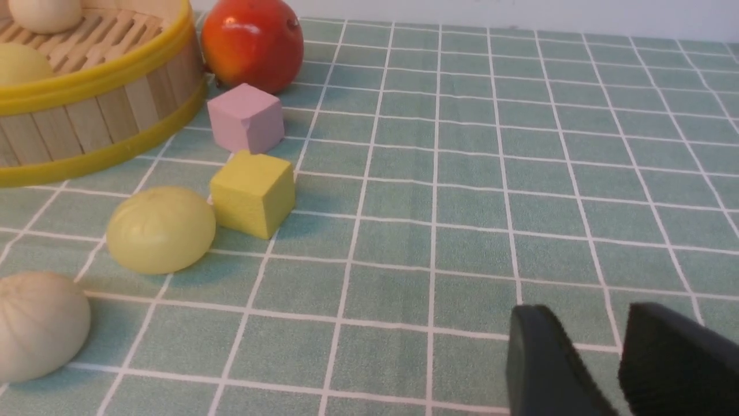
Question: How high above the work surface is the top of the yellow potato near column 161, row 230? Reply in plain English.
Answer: Its top is 3.9 centimeters up.

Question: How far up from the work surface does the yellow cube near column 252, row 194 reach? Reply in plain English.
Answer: It's 3.5 centimeters tall.

